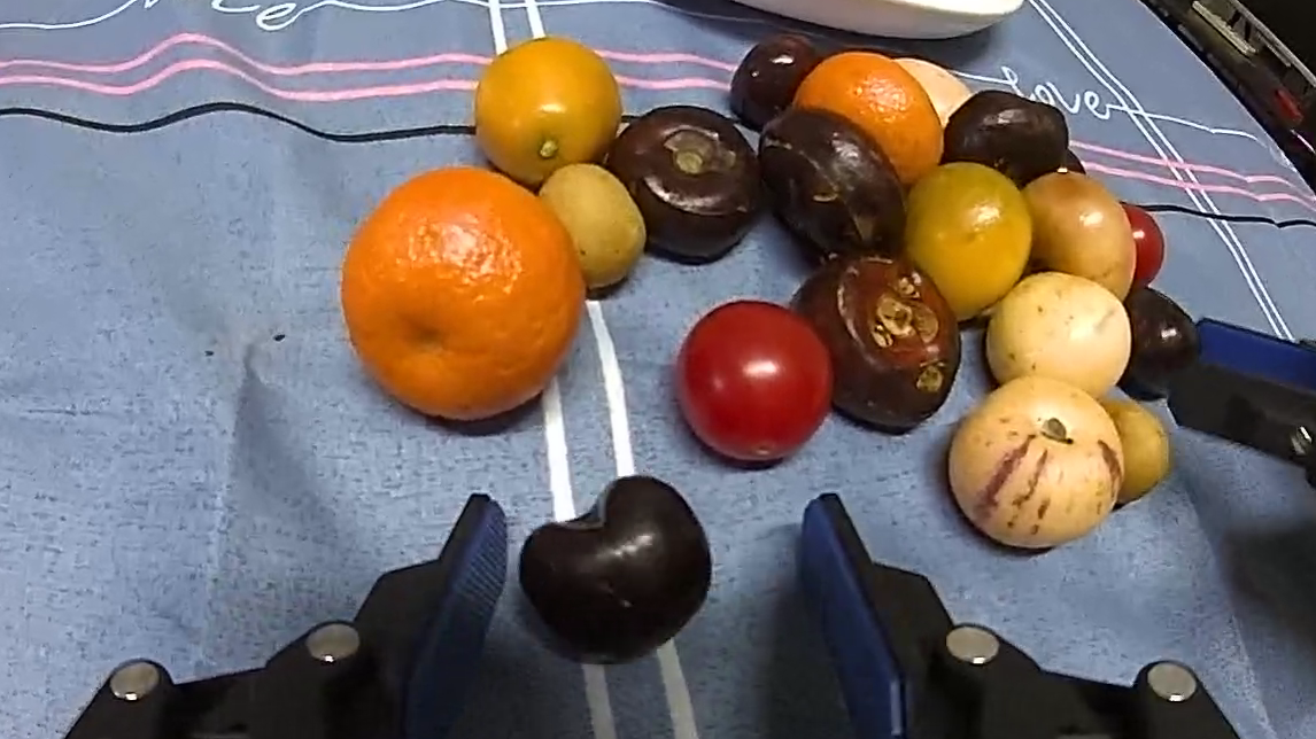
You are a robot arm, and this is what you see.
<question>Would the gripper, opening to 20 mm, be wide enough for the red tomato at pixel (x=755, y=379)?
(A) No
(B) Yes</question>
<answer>(A) No</answer>
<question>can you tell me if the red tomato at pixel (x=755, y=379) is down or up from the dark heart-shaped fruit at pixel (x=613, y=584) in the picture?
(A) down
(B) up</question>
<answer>(B) up</answer>
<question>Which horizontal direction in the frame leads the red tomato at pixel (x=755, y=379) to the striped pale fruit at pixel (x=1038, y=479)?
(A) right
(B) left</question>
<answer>(A) right</answer>
